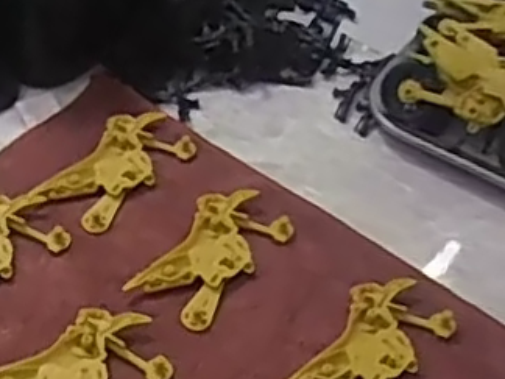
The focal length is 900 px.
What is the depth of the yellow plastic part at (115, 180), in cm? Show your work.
Edge pixels: (28, 212), (148, 111)
True size ≈ 9.8 cm
Apparent size = √((148 − 28)² + (212 − 111)²) = 157 px
Distance from the camera = focal length × true size / apparent size = 900 × 9.8 / 157 = 56.2 cm
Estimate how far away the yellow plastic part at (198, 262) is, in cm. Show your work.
Edge pixels: (284, 216), (185, 329)
True size ≈ 8.6 cm
Apparent size = √((284 − 185)² + (329 − 216)²) = 150 px
Distance from the camera = focal length × true size / apparent size = 900 × 8.6 / 150 = 51.6 cm
